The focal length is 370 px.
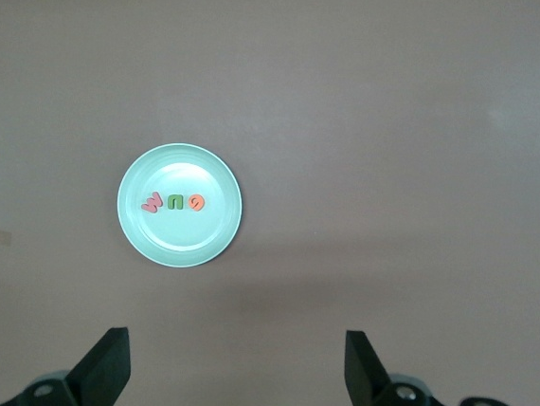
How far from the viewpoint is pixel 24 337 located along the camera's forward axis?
617 mm

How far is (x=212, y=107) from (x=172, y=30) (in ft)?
0.456

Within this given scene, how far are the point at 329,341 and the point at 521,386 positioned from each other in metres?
0.336

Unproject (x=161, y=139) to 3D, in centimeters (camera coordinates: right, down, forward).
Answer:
(-17.9, -10.4, 60.0)

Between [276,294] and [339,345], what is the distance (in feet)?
0.454

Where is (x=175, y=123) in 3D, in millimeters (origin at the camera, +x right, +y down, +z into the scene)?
(-155, -130, 599)

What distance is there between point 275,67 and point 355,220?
28.2 centimetres

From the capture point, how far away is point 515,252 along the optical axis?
0.614m

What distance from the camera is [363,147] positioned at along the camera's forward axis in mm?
603

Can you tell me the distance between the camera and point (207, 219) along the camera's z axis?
1.973 ft

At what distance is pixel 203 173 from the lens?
598mm

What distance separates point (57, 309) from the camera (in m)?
0.615

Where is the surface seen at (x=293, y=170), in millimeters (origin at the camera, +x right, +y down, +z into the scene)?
(38, -54, 605)

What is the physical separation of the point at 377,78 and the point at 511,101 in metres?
0.223

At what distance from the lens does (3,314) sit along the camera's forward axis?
24.20 inches

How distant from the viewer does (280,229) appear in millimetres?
610

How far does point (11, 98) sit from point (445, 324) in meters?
0.815

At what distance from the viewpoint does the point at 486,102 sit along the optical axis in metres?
0.600
